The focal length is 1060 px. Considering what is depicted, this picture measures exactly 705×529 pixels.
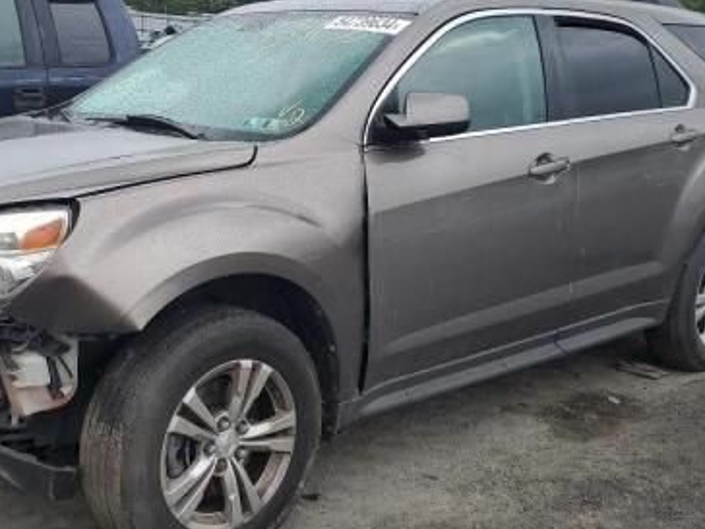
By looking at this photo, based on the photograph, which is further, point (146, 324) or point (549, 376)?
point (549, 376)

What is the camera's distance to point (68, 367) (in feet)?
9.50

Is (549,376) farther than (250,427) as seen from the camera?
Yes

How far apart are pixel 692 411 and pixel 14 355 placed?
3.19m

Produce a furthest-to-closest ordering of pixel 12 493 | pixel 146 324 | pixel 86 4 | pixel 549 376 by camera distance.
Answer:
1. pixel 86 4
2. pixel 549 376
3. pixel 12 493
4. pixel 146 324

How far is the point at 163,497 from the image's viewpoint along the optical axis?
3029mm

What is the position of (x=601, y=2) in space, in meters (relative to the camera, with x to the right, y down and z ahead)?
(1.11, -1.17, 4.76)

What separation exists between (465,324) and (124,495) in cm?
151

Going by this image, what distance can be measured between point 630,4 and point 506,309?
5.79 feet

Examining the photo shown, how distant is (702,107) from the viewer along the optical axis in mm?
5067

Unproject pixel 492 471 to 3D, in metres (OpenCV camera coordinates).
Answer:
(0.54, 0.79, 4.09)

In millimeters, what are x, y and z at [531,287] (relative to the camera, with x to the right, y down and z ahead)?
(699, 90, 4183)

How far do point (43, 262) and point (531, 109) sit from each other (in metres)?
2.19

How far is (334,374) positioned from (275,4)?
5.86 feet

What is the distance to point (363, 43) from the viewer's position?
3.82m

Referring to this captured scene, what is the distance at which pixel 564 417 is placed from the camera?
4711 mm

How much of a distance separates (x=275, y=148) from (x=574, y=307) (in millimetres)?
1661

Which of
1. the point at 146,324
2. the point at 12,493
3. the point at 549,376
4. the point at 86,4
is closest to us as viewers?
the point at 146,324

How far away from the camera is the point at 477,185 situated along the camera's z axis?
3.88m

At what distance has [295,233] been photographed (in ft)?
10.8

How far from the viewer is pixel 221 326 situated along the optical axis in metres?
3.09

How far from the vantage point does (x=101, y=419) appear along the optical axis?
116 inches

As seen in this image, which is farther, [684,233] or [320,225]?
[684,233]
